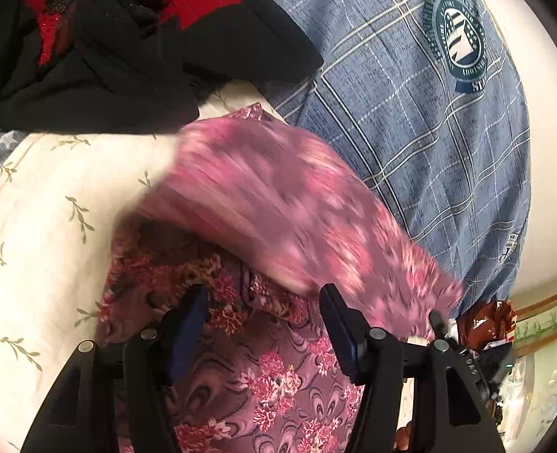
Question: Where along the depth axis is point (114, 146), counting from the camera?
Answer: ~9.0 centimeters

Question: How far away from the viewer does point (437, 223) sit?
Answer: ~32.2 centimeters

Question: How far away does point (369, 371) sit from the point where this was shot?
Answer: ~6.1 centimeters

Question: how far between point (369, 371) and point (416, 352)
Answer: ~2.2 centimeters

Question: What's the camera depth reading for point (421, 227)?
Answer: ~32.7 centimeters

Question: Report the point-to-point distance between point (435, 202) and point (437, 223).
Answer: ~4.6 centimeters

